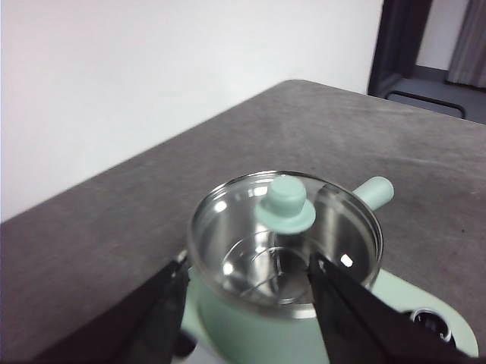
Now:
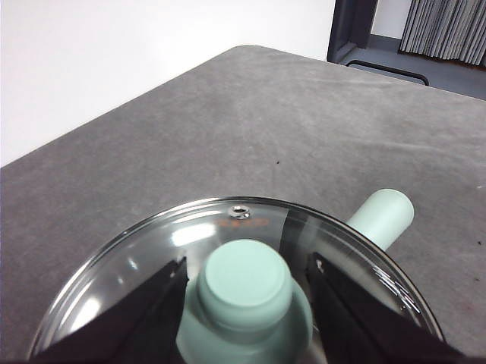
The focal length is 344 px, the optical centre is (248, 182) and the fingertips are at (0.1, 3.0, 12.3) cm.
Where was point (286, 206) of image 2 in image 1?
[310, 177]
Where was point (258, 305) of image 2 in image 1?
[293, 195]
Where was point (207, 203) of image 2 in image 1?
[269, 173]
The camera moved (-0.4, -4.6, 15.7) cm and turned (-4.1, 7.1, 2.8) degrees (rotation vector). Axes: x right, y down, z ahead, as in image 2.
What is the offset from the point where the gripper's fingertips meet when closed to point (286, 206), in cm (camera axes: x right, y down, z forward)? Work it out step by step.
In image 1: (310, 177)
Lens distortion: small
Without the rotation = (310, 177) rotated by (4.1, -7.1, -2.8) degrees = (266, 151)
Parallax in y = 151 - 206 = -55 px
Pixels from centre = 151 - 182 = -31 px
Depth = (focal length · move down - pixels from centre · move ahead) / parallax = (344 · (-4.6) - (-31) · 15.7) / (-55) = (-1582.4 - (-486.7)) / (-55) = -1095.7 / (-55) = 19.9 cm
Right of the camera = (x - centre x) · depth / focal length = (286 - 248) · 19.9 / 344 = 2.2 cm
Down from the camera = (y - centre y) · depth / focal length = (206 - 182) · 19.9 / 344 = 1.4 cm
Offset = (right, down, depth) - fingertips = (2.2, 1.4, 19.9) - (0.1, 3.0, 12.3) = (2.1, -1.6, 7.6) cm
Would the fingertips close on that exact spot? no
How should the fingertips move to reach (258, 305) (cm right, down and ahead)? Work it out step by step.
In image 1: (293, 195)
Lens distortion: small
Without the rotation = (293, 195) rotated by (4.1, -7.1, -2.8) degrees = (250, 169)
Parallax in y = 169 - 305 = -136 px
Pixels from centre = 169 - 182 = -13 px
Depth = (focal length · move down - pixels from centre · move ahead) / parallax = (344 · (-4.6) - (-13) · 15.7) / (-136) = (-1582.4 - (-204.1)) / (-136) = -1378.3 / (-136) = 10.1 cm
Right of the camera = (x - centre x) · depth / focal length = (258 - 248) · 10.1 / 344 = 0.3 cm
Down from the camera = (y - centre y) · depth / focal length = (305 - 182) · 10.1 / 344 = 3.6 cm
Offset = (right, down, depth) - fingertips = (0.3, 3.6, 10.1) - (0.1, 3.0, 12.3) = (0.2, 0.6, -2.2) cm
Would the fingertips close on that exact spot? yes
